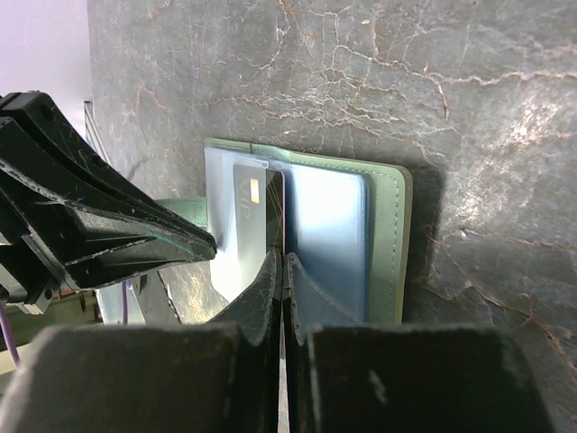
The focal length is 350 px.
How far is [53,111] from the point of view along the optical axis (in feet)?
0.570

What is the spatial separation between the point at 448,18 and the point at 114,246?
18.6 centimetres

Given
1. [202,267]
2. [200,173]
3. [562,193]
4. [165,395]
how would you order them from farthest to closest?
[202,267]
[200,173]
[562,193]
[165,395]

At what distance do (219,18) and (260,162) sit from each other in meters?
0.094

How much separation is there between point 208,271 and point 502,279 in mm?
209

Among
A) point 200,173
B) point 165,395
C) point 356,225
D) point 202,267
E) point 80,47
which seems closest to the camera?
point 165,395

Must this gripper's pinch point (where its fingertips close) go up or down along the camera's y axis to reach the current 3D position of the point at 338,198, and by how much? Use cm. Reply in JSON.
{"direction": "up", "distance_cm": 2.4}

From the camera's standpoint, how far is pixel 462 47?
93 millimetres

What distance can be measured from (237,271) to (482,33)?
15.9cm

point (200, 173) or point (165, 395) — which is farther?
point (200, 173)

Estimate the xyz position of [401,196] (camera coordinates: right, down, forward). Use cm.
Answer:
(3.5, -0.7, 10.8)

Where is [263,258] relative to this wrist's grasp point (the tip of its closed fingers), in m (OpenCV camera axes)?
(-0.009, 0.003, 0.026)

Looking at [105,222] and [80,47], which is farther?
[80,47]

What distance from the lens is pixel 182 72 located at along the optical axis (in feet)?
0.823

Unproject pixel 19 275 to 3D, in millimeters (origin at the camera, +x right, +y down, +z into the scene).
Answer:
(-139, 30, 181)

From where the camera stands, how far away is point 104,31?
433 mm

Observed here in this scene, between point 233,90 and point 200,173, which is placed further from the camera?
point 200,173

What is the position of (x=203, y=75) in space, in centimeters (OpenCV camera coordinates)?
(-5.3, -9.1, 22.4)

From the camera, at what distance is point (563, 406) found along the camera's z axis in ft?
0.285

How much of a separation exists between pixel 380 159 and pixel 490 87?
0.130ft

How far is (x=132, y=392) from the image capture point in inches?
1.20

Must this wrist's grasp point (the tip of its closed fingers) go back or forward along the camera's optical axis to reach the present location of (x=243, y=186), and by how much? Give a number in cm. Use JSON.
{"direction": "forward", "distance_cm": 3.5}

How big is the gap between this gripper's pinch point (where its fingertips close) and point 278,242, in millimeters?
15

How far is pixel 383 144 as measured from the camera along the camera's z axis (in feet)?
0.391

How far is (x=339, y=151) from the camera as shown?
136mm

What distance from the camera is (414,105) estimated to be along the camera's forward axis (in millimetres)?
108

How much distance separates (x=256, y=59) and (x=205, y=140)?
78 mm
